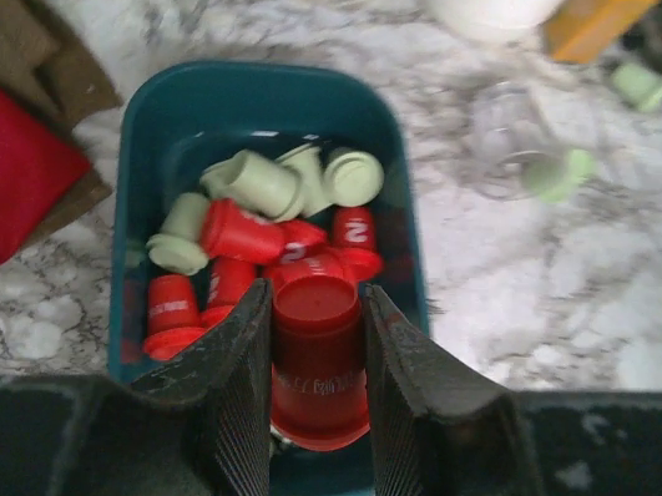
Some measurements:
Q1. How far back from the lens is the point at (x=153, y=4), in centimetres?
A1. 36.0 centimetres.

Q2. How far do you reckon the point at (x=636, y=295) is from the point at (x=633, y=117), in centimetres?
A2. 17.0 centimetres.

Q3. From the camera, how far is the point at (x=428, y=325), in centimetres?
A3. 26.7 centimetres.

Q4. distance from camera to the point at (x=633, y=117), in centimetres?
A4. 44.0 centimetres.

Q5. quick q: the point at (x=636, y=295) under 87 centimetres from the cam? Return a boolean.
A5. True

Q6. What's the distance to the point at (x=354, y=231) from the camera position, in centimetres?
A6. 31.0 centimetres.

